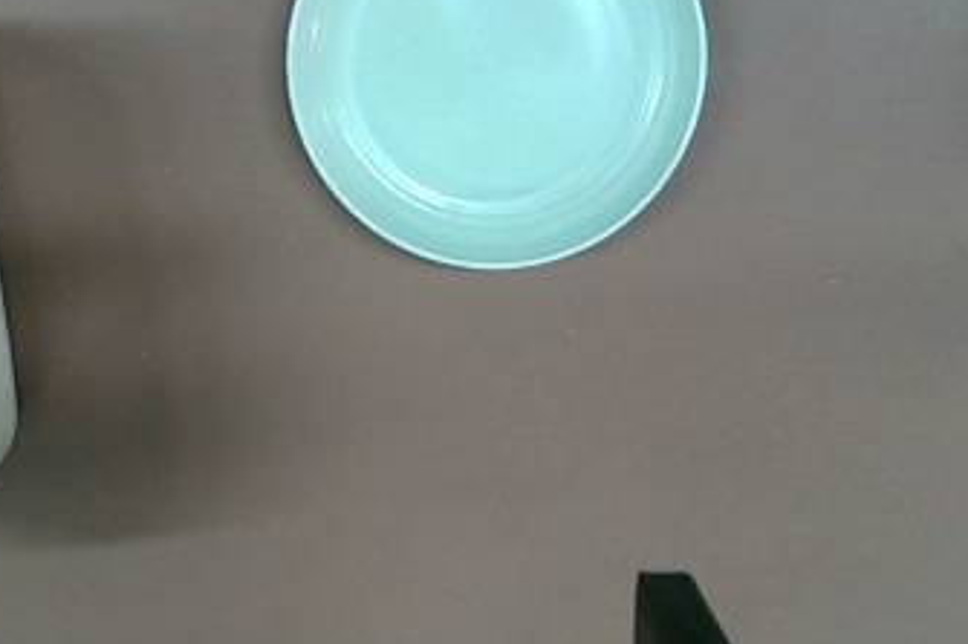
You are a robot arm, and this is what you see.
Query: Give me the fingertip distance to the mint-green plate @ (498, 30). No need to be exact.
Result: 41 cm
